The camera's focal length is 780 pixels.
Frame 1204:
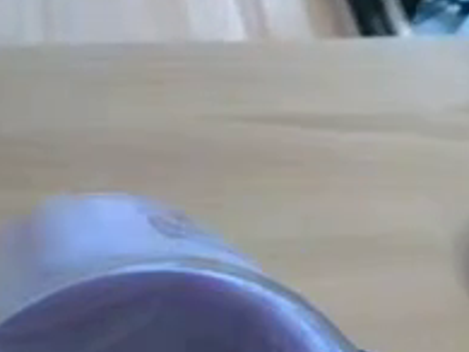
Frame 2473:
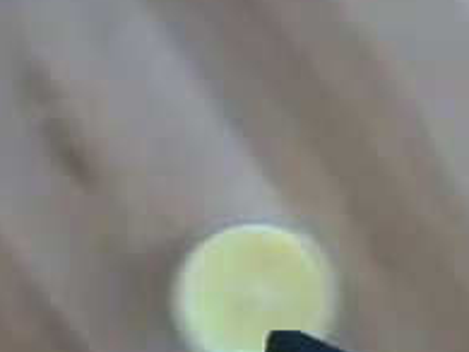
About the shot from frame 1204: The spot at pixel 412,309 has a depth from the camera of 0.353 meters.
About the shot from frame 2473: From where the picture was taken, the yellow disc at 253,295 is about 0.250 meters away.
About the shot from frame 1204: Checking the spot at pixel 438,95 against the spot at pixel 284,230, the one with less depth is the spot at pixel 284,230.
